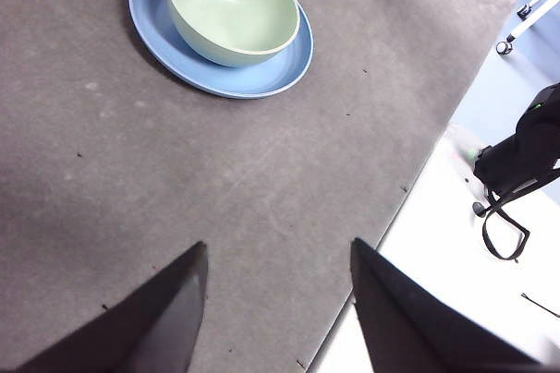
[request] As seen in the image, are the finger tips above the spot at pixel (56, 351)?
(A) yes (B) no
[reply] A
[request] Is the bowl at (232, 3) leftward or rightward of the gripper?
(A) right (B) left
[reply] B
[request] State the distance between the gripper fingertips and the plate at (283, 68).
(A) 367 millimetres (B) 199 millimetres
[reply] A
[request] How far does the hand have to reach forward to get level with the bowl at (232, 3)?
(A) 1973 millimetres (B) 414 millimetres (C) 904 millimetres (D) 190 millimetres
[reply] B
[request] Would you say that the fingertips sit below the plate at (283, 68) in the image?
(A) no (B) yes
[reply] B
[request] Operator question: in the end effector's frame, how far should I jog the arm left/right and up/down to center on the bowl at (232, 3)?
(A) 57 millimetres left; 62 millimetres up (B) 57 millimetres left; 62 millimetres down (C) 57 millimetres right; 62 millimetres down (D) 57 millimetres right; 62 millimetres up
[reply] A
